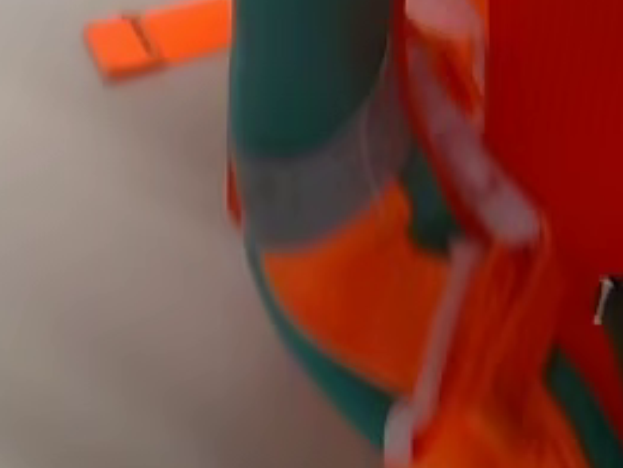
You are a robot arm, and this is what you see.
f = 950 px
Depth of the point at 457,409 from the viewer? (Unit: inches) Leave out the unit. 4.9
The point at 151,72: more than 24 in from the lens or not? no
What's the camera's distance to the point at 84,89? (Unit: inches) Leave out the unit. 9.3
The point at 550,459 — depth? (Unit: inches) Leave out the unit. 5.0
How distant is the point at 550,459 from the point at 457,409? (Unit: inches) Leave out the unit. 0.6
